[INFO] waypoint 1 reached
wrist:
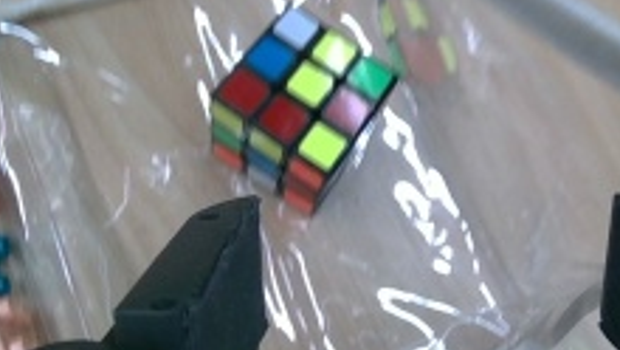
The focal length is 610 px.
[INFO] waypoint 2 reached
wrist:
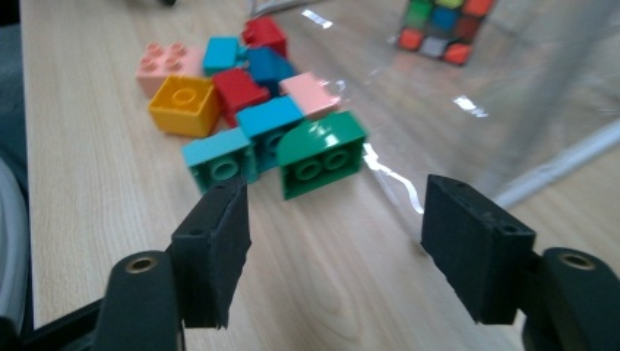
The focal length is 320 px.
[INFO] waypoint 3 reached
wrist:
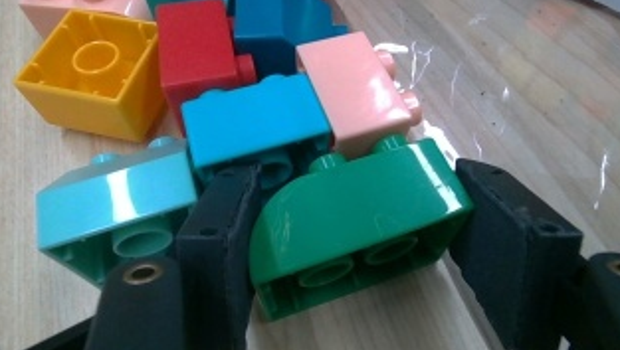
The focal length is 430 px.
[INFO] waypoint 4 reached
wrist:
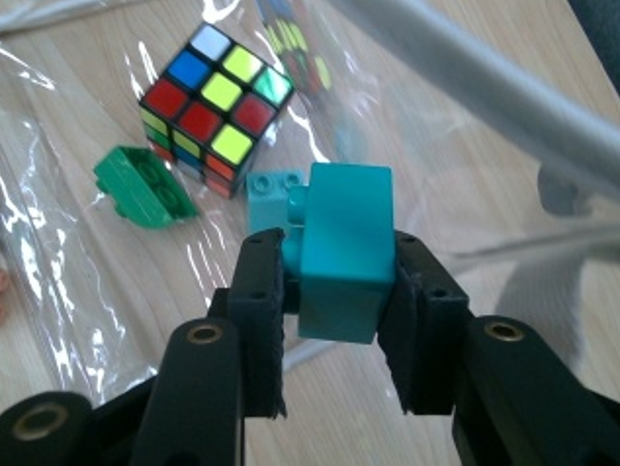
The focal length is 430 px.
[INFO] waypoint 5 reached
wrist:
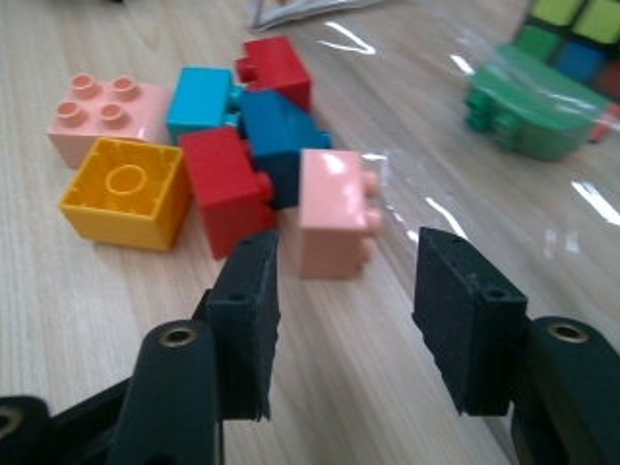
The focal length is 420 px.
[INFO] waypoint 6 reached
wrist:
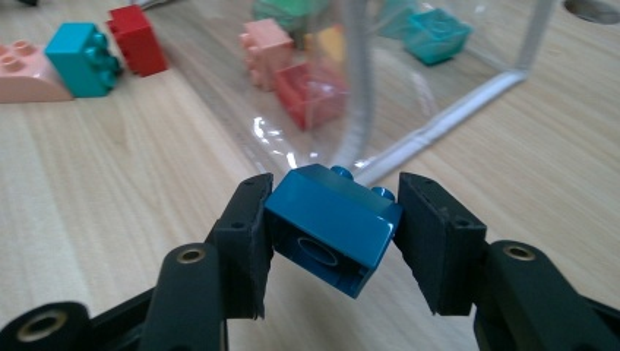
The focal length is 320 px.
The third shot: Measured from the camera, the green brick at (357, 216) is 76 millimeters away.
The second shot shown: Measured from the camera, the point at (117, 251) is 156 millimeters away.
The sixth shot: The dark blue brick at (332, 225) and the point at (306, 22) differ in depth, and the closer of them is the dark blue brick at (332, 225).
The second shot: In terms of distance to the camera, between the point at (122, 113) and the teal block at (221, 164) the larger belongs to the point at (122, 113).
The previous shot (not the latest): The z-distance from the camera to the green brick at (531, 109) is 159 millimeters.
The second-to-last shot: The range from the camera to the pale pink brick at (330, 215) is 125 millimeters.
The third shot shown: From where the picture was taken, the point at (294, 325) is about 107 millimeters away.
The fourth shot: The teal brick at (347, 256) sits 93 millimeters from the camera.
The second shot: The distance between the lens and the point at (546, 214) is 171 millimeters.
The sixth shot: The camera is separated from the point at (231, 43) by 240 millimeters.
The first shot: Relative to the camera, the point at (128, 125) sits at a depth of 293 millimeters.
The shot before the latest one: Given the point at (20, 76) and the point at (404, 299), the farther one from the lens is the point at (20, 76).
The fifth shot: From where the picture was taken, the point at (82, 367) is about 128 millimeters away.
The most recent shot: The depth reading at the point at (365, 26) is 85 millimeters.
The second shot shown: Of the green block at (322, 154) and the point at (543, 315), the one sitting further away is the green block at (322, 154).
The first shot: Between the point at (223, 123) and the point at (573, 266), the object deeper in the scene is the point at (573, 266).
